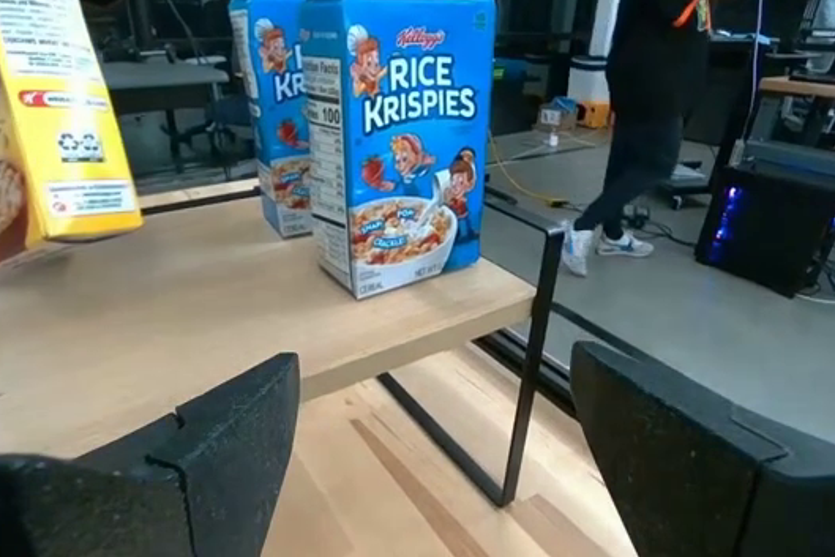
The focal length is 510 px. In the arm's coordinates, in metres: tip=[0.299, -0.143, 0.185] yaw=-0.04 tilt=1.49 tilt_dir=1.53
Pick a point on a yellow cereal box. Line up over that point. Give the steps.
Yellow cereal box: at (30, 157)
Spot straight below the gripper: (427, 524)
Error right in the image ≈ -0.136 m
Error up in the image ≈ 0.085 m
Image right, in the arm's axes = (cos(yaw), sin(yaw)) = (cos(-0.04), sin(-0.04)) = (0.999, -0.040)
Image up, in the arm's axes = (-sin(yaw), cos(yaw)) = (0.040, 0.999)
Move = error right × image right + error up × image up = -0.136 × (0.999, -0.040) + 0.085 × (0.040, 0.999) = (-0.132, 0.090) m
Target = tip + move = (0.299, -0.143) + (-0.132, 0.090) = (0.167, -0.053) m
Length of the move = √((-0.132)² + 0.090²) = 0.160 m
Lined up before the move (within 0.02 m)? 0.160 ≥ 0.02, so no
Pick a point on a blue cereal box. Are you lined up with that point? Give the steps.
Blue cereal box: at (396, 43)
Spot straight below the gripper: (427, 524)
Error right in the image ≈ -0.010 m
Error up in the image ≈ 0.121 m
Image right, in the arm's axes = (cos(yaw), sin(yaw)) = (cos(-0.04), sin(-0.04)) = (0.999, -0.040)
Image up, in the arm's axes = (-sin(yaw), cos(yaw)) = (0.040, 0.999)
Move = error right × image right + error up × image up = -0.010 × (0.999, -0.040) + 0.121 × (0.040, 0.999) = (-0.005, 0.121) m
Target = tip + move = (0.299, -0.143) + (-0.005, 0.121) = (0.294, -0.022) m
Length of the move = √((-0.005)² + 0.121²) = 0.121 m
Lined up (within 0.02 m)? 0.121 ≥ 0.02, so no
